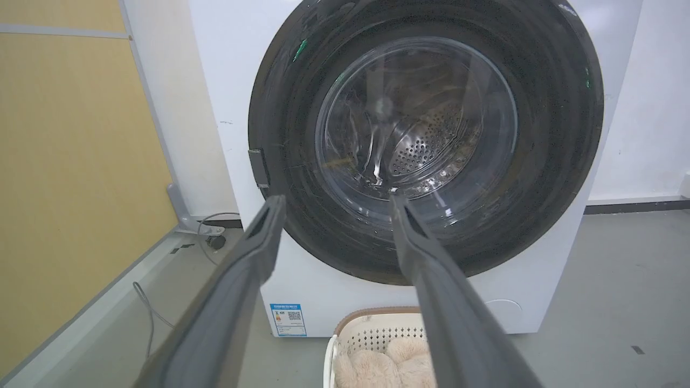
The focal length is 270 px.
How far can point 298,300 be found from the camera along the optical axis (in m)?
0.57

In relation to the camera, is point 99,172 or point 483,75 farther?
point 99,172

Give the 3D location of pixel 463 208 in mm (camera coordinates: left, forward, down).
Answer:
(-216, 463, 37)

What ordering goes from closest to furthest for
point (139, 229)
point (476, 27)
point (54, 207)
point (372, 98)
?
point (476, 27)
point (372, 98)
point (54, 207)
point (139, 229)

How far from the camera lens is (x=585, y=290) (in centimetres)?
69.2

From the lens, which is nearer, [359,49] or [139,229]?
[359,49]

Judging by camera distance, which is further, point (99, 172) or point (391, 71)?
point (99, 172)

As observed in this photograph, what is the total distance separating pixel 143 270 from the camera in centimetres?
91.4

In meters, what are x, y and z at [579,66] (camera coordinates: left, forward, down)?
(-0.292, 0.305, -0.149)

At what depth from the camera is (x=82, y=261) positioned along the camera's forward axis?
2.318 ft

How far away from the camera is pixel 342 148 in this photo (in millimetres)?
462

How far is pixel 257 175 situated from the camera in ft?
1.34

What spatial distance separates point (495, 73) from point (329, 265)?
40.4 centimetres

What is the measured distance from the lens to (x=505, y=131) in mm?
407

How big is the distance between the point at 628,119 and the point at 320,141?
1103 mm

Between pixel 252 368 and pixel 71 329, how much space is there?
1.733 feet

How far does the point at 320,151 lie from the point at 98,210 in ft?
2.48

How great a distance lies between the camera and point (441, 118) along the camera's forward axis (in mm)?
437

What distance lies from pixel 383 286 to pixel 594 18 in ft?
1.76

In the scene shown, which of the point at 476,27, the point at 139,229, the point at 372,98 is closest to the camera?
the point at 476,27

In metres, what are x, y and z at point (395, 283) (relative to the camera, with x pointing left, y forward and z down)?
(-0.101, 0.487, 0.178)

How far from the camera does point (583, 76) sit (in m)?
0.31

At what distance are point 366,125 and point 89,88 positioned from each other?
83.8 centimetres
